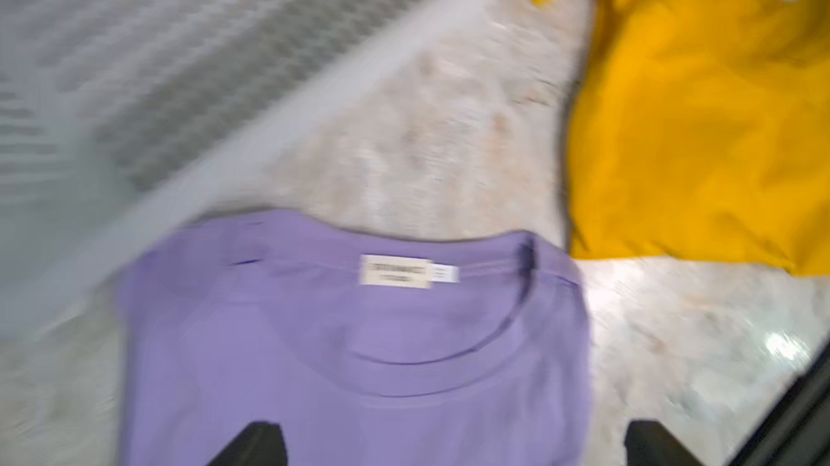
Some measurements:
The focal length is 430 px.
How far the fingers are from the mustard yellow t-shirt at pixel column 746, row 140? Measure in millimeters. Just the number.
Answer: 313
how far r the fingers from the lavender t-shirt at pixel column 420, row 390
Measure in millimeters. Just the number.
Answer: 184
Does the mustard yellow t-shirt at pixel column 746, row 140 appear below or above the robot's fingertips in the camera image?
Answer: above
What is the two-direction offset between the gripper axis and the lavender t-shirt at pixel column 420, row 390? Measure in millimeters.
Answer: 22 to the left, 134 down
